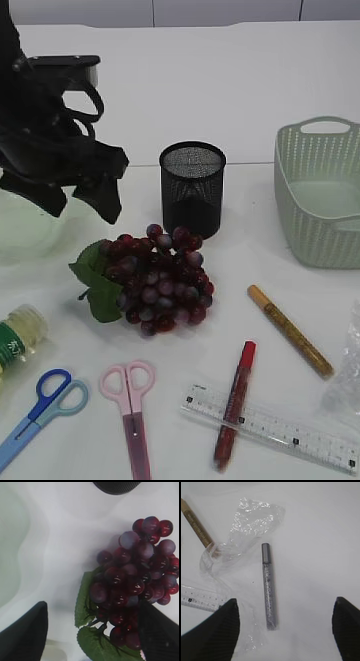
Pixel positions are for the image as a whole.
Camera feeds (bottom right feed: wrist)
How far forward must the end effector still travel before its fingertips draw level with the ruler near x=192, y=597 (centimeters)? Round it. Return JSON.
Answer:
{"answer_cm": 15}
The crumpled plastic sheet near x=246, y=526, left of the hand or right of it? Return JSON.
Answer:
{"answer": "left"}
find the forward offset of the grey glitter glue pen near x=267, y=582 from the fingertips along the tool axis
Answer in centimeters. Round it. Return JSON.
Answer:
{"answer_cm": 14}
Tell me if the tool tip is pointed at the grey glitter glue pen near x=267, y=582 with no more than 3.5 cm of miss. Return JSON.
Answer:
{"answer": false}
how far is the gold glue pen near x=194, y=521 in front of gripper along the direction its pointing
Answer in centimeters. Round it. Return JSON.
Answer:
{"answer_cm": 21}
Estimate the left/right move needed to align the gripper with the ruler near x=192, y=597. Answer in centimeters. Round it. Return JSON. Positive means right.
Answer:
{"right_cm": -14}
Still short of the crumpled plastic sheet near x=246, y=526 after the jaws advance 10 cm straight ahead? Return JSON.
Answer:
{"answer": true}
Left or right: which way must the jaws travel to line up with the gold glue pen near x=194, y=521? Return JSON.
Answer:
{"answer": "left"}
